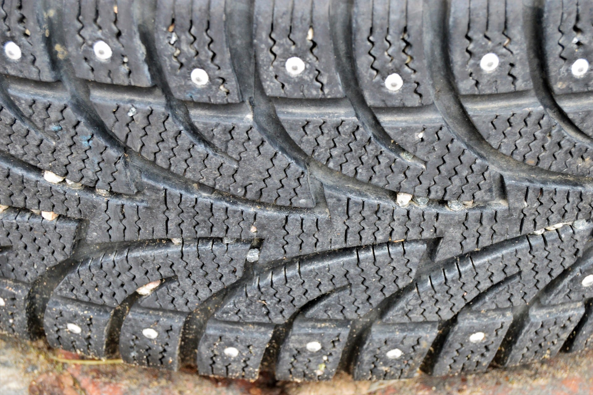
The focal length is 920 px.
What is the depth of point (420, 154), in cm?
35.0
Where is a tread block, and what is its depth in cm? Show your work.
Pixel: (210, 151)
Endpoints: (93, 101), (310, 192)
Size in the image = sqrt((310 - 93)**2 + (192 - 101)**2) = 235 px
Physical size ~ 9.0 cm
Depth = focal length * physical size / size in the image = 920 * 9.0 / 235 = 35.2 cm
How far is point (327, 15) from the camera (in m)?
0.32
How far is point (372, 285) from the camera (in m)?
0.40
